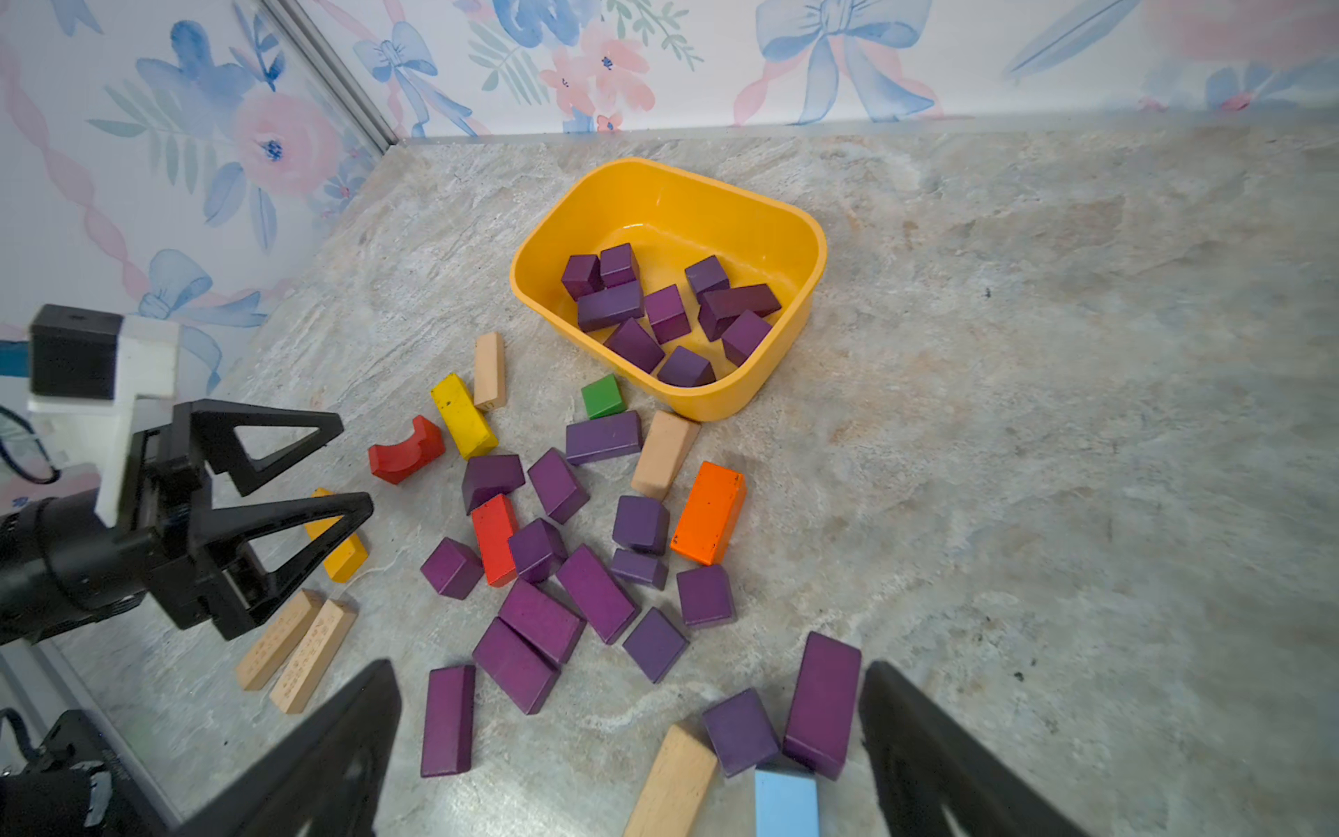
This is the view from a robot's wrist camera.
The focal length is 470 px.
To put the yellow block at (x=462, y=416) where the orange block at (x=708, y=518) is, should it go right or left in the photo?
Right
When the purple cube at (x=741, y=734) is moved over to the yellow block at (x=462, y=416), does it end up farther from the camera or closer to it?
Farther
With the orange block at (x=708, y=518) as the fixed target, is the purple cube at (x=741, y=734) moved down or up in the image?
Up
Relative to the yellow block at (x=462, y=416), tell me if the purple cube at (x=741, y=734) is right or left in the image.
Right
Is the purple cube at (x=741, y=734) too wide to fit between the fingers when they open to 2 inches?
No
